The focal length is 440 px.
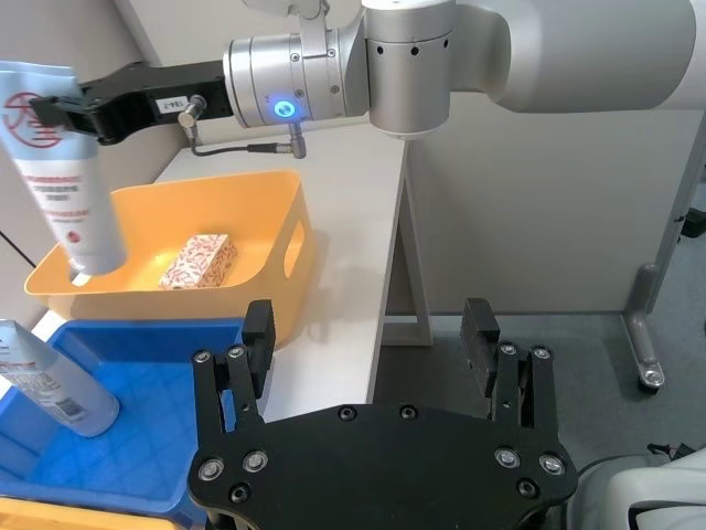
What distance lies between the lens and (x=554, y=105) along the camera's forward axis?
306mm

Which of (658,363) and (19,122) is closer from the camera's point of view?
(19,122)

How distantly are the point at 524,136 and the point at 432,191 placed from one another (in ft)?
0.709

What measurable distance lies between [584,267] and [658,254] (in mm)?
161

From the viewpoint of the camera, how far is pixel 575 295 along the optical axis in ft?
3.758

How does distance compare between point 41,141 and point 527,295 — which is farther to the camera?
point 527,295

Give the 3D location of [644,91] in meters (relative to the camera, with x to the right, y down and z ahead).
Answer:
(0.203, -0.121, 0.297)

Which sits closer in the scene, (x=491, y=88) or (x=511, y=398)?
(x=511, y=398)

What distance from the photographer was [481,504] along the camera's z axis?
0.102 metres

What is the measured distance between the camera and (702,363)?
1132 millimetres

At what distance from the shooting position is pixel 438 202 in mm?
984

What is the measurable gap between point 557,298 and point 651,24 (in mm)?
987

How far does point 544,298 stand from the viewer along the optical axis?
1.165 meters

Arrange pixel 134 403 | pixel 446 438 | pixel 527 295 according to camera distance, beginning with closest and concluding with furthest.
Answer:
pixel 446 438 < pixel 134 403 < pixel 527 295

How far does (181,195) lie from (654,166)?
88.9cm

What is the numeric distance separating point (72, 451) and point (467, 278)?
928mm

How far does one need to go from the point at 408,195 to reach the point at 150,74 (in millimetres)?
724

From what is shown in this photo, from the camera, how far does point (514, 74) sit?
28.6 centimetres

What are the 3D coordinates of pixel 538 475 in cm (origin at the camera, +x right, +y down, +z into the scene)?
(4.6, 5.1, 10.5)

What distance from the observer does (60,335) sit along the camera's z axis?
1.599ft

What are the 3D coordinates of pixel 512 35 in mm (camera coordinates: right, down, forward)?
(102, -147, 275)

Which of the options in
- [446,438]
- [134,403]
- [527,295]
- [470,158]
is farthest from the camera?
[527,295]

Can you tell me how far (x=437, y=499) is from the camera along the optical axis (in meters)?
0.104
